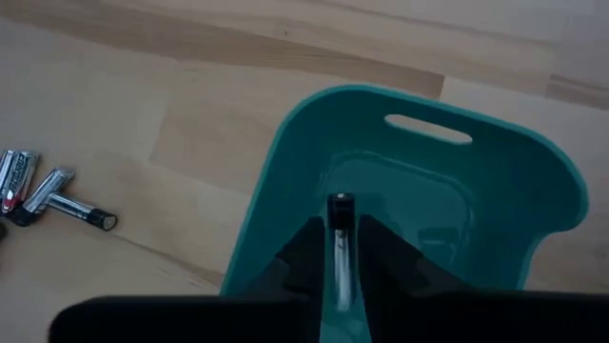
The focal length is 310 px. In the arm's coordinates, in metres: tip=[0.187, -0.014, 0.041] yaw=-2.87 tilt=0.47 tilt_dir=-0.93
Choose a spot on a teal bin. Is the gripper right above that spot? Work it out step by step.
Teal bin: pixel (533, 181)
Going straight down, the gripper lands at: (337, 225)
Gap right in the picture ≈ 0.068 m
Gap up in the picture ≈ 0.015 m
Picture right, in the arm's axes = (cos(yaw), sin(yaw)) = (cos(-2.87), sin(-2.87)) = (-0.963, -0.268)
Picture up, in the arm's axes = (-sin(yaw), cos(yaw)) = (0.268, -0.963)
Move = gap right × picture right + gap up × picture up = 0.068 × (-0.963, -0.268) + 0.015 × (0.268, -0.963) = (-0.061, -0.033) m
New position = tip + move = (0.187, -0.014) + (-0.061, -0.033) = (0.126, -0.047) m
Distance to move = √((-0.061)² + (-0.033)²) = 0.069 m
Lined up (within 0.02 m)? 0.069 ≥ 0.02, so no
